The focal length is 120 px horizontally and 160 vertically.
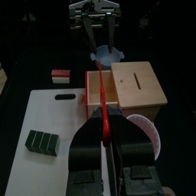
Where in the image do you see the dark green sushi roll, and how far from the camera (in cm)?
(42, 143), 32.2 cm

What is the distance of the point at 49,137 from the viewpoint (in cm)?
33.2

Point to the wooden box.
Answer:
[138, 84]

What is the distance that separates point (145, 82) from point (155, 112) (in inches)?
2.94

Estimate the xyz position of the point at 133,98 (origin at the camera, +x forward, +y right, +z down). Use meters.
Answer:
(0.343, 0.100, 0.000)

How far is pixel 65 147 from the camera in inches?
14.02

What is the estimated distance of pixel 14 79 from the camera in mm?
465

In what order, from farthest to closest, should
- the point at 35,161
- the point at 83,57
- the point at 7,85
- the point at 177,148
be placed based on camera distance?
the point at 83,57 → the point at 7,85 → the point at 177,148 → the point at 35,161

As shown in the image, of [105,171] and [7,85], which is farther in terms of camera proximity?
[7,85]

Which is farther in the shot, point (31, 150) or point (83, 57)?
point (83, 57)

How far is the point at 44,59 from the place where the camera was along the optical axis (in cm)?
53.2

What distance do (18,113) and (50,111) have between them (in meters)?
0.10

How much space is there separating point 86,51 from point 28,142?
387 millimetres

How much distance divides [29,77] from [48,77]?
75 mm

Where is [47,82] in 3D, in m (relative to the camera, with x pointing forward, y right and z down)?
(0.468, -0.200, -0.045)

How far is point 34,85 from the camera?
45.8 centimetres

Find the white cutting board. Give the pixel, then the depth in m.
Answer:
(54, 115), 0.404 m

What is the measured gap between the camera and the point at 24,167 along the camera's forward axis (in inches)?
12.64

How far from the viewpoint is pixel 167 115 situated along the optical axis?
441mm

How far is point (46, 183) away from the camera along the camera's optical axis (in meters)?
0.31
